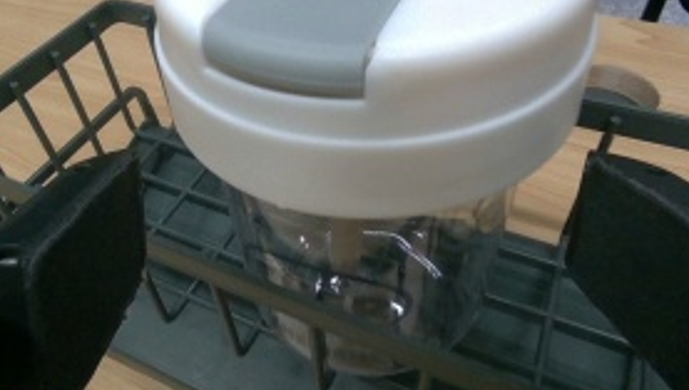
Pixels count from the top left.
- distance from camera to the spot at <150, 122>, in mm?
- 238 millimetres or so.
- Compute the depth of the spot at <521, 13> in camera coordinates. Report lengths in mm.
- It's about 76 millimetres away.
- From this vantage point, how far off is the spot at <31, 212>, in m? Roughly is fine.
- Around 0.07 metres.
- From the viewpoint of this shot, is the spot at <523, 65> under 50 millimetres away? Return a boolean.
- False
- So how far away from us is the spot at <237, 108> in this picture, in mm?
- Roughly 81 millimetres.
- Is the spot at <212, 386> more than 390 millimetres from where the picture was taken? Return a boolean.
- False
